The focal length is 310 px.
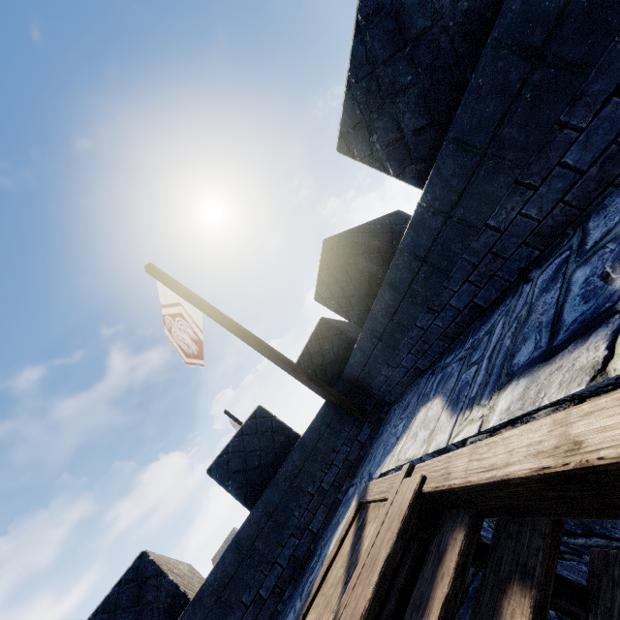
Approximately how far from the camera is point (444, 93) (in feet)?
7.18

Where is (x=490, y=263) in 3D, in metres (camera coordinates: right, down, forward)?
(1.49, -0.38, 2.56)

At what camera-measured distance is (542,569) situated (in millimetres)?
1166

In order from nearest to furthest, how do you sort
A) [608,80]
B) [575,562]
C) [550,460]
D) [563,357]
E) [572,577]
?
[550,460] < [563,357] < [608,80] < [575,562] < [572,577]

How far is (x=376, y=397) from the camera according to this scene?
5.55m

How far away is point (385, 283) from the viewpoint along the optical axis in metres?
3.43

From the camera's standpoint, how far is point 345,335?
6.01 m

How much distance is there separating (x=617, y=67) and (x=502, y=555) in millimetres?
2353

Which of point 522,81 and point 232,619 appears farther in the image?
point 232,619

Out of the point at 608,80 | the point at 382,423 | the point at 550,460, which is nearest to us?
the point at 550,460

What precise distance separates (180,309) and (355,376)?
4.21m

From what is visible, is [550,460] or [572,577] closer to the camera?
[550,460]

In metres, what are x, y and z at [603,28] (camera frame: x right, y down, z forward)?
(1.36, -1.31, 1.44)

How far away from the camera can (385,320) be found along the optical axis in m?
3.87

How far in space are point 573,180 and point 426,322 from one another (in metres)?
1.86

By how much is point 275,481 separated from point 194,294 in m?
3.86

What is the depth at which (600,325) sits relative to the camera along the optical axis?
3.90 ft

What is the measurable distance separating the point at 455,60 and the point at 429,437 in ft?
8.67

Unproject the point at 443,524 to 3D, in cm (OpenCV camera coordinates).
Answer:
(73, 117, 169)

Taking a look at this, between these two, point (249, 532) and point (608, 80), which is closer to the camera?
point (608, 80)

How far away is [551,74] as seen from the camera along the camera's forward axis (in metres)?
1.63

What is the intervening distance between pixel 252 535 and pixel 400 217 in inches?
194

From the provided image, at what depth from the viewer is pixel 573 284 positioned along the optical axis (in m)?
1.61
